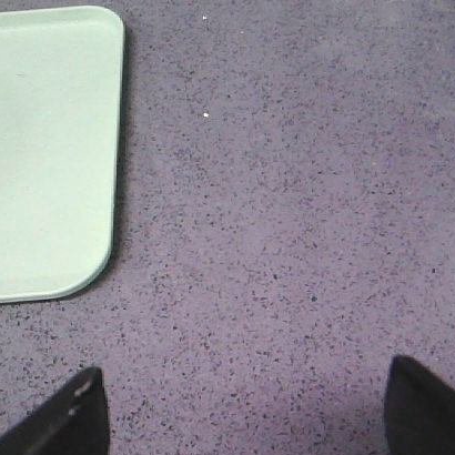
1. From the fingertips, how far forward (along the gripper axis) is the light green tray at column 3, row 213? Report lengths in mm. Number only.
250
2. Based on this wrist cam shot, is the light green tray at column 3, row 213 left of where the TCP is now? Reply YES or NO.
YES
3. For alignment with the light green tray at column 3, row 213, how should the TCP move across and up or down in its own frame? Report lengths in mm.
left by 163, then down by 32
